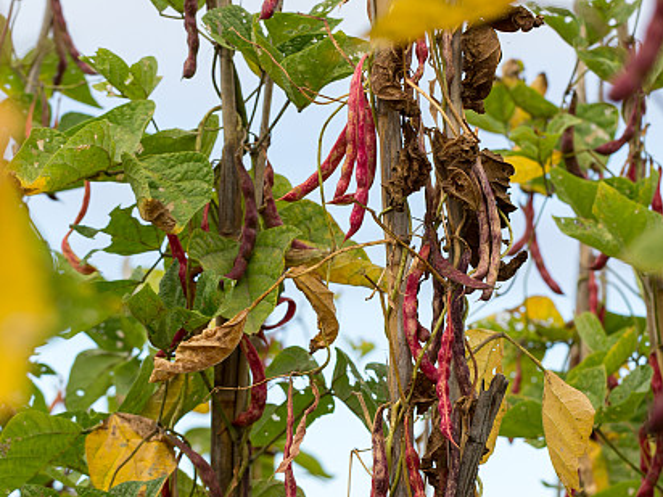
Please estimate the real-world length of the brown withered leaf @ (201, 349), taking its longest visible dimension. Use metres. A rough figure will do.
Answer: 0.1 metres
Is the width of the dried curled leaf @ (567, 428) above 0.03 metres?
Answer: Yes
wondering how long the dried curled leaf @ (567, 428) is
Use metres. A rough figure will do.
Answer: 0.1 metres
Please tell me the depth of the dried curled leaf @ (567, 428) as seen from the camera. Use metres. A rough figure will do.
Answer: 1.8 metres
